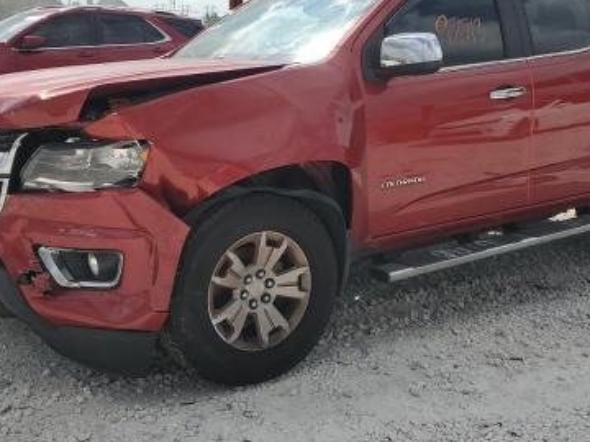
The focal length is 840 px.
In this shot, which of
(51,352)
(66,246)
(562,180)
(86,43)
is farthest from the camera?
(86,43)

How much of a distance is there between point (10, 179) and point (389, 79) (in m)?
1.71

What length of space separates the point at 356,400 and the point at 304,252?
0.65 meters

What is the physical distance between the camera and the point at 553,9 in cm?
469

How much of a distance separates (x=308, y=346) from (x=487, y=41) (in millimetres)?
1886

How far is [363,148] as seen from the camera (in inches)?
148

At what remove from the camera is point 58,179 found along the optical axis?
325 cm

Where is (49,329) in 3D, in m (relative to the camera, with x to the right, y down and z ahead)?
(-0.93, 0.41, 3.27)

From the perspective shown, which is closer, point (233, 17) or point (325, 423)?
point (325, 423)

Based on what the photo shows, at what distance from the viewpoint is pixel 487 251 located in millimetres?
4324

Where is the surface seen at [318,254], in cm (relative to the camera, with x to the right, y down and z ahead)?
(10, 14, 361)

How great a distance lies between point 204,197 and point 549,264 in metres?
2.97

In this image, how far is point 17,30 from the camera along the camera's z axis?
1031cm

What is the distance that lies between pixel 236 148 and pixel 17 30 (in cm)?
789

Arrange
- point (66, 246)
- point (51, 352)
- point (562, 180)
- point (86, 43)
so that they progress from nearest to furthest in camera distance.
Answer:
1. point (66, 246)
2. point (51, 352)
3. point (562, 180)
4. point (86, 43)

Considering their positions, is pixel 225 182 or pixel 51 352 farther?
pixel 51 352

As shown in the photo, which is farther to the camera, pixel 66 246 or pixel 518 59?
pixel 518 59

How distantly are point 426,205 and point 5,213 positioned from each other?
6.34ft

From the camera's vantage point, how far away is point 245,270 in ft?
11.3

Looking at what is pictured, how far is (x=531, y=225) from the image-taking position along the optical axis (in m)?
4.93

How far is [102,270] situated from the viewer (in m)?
3.26

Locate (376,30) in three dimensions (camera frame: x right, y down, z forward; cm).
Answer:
(38, -90, 387)

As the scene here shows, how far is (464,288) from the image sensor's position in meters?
4.91
